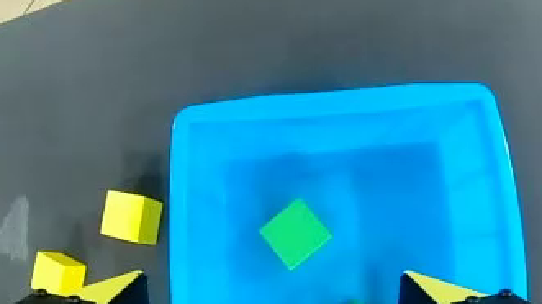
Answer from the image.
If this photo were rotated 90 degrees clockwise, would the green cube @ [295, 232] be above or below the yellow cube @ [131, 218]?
below

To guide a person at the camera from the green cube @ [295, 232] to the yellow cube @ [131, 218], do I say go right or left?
left

